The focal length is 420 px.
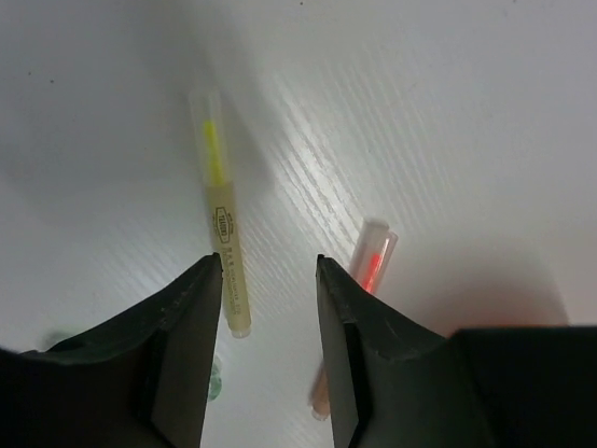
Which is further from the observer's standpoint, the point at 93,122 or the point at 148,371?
the point at 93,122

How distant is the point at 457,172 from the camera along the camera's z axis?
212 millimetres

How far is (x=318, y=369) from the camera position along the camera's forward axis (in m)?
0.242

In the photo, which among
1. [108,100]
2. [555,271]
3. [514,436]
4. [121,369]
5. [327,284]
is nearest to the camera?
[514,436]

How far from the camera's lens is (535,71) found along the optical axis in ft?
0.655

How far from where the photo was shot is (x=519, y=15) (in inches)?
7.39

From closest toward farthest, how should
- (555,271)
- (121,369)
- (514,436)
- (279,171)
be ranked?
(514,436) → (121,369) → (279,171) → (555,271)

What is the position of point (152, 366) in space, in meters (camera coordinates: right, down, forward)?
(-0.026, 0.026, 0.076)

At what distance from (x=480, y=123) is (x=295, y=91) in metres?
0.092

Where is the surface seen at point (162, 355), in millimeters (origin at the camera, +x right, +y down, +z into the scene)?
(-26, 25, 81)

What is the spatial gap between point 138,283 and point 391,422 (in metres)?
0.163

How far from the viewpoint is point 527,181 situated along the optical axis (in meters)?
0.222

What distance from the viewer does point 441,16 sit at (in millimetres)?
180

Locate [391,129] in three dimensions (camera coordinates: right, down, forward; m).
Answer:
(0.043, -0.044, 0.195)

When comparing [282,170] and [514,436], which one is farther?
[282,170]

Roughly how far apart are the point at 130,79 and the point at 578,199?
0.772 feet

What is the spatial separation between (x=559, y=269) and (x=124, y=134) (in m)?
0.247

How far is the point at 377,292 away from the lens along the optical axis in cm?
22.9

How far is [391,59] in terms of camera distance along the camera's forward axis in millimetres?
183

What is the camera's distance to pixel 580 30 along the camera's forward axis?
0.645 ft

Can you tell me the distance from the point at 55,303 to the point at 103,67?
10.9 cm

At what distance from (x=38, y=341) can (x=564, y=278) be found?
0.288 metres

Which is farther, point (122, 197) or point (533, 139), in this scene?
point (533, 139)
